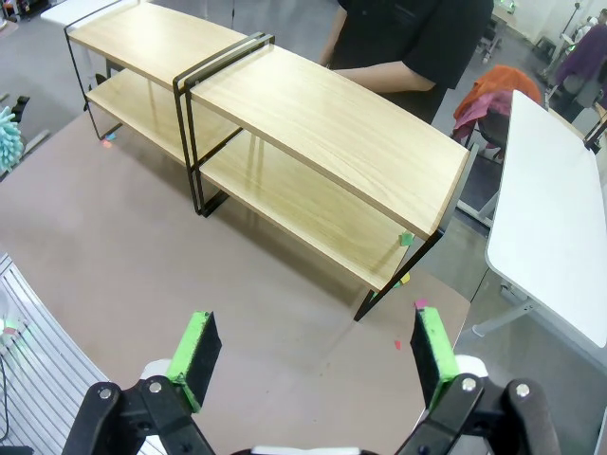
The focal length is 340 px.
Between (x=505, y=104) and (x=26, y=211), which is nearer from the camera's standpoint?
(x=26, y=211)

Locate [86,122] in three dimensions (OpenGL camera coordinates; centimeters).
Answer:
(-64.3, 33.1, -83.6)

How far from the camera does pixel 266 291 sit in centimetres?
68.2

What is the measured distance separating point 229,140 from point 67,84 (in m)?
2.506

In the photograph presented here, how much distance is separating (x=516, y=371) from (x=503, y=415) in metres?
1.892

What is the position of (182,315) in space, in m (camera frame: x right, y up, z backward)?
(-0.236, -0.158, -0.627)

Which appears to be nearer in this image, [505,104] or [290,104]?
[290,104]

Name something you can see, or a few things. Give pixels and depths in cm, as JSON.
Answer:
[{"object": "forearm", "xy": [383, 77], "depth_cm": 79.4}]

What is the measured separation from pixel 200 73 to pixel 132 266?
1.387 ft

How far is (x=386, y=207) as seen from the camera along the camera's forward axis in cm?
40.4

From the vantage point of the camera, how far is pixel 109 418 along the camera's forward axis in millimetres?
77

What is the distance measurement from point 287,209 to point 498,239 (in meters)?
0.634

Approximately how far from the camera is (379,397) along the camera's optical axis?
604mm

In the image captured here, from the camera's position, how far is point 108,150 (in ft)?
2.610

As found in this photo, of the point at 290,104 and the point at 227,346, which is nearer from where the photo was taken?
the point at 290,104

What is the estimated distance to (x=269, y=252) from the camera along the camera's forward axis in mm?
726

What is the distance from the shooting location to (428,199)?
42.1 cm

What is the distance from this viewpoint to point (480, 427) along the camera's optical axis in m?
0.083
